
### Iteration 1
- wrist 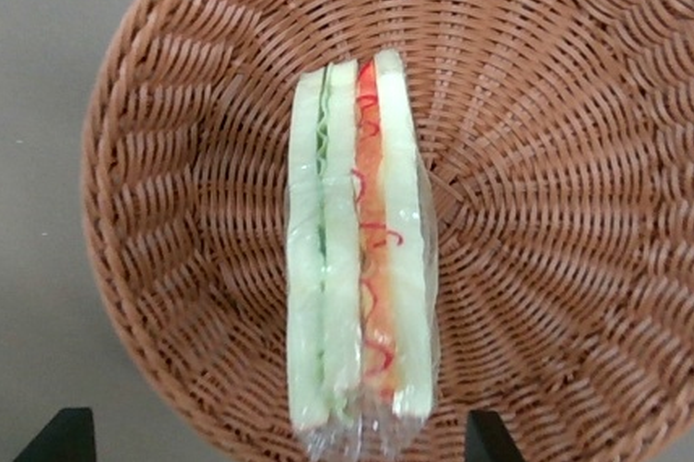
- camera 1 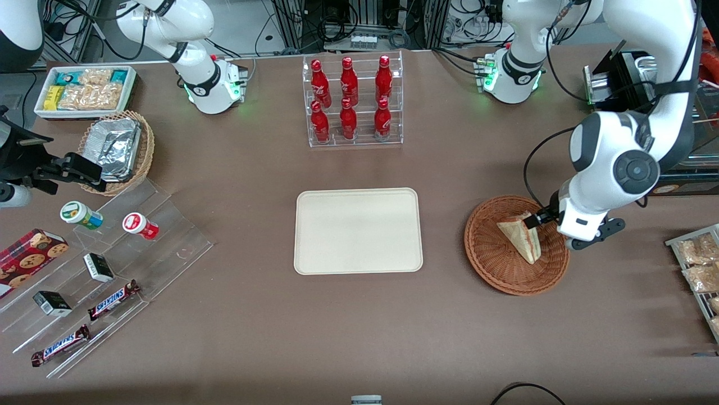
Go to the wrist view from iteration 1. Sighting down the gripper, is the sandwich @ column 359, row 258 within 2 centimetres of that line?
No.
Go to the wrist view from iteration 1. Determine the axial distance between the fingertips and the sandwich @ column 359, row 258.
4.9 centimetres.

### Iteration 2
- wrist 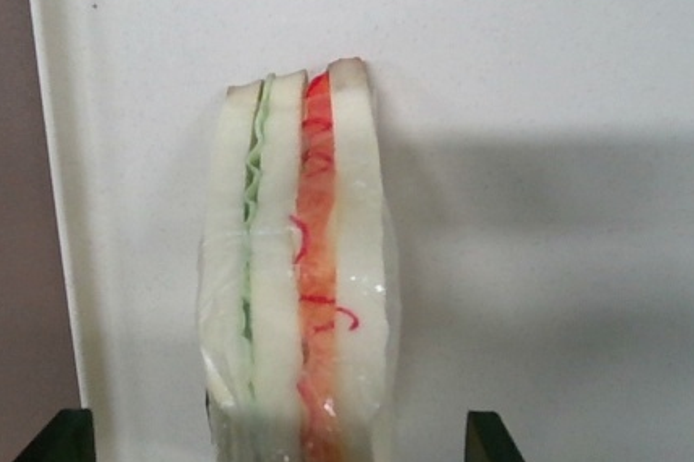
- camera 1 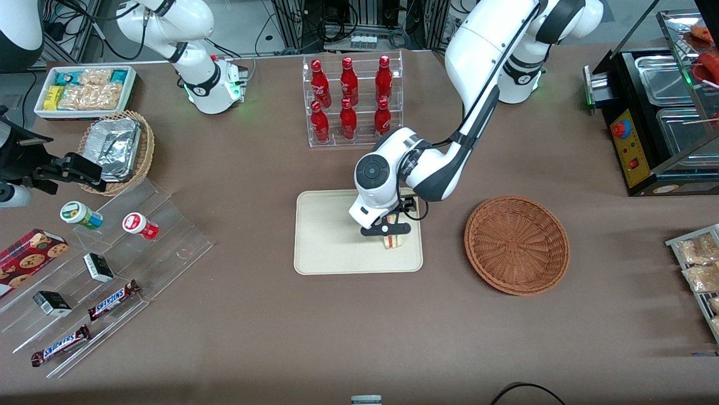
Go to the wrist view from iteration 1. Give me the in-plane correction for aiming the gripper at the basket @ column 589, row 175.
Right 13.0 centimetres, up 5.0 centimetres.
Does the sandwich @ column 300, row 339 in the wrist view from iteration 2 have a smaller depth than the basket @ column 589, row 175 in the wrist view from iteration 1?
Yes.
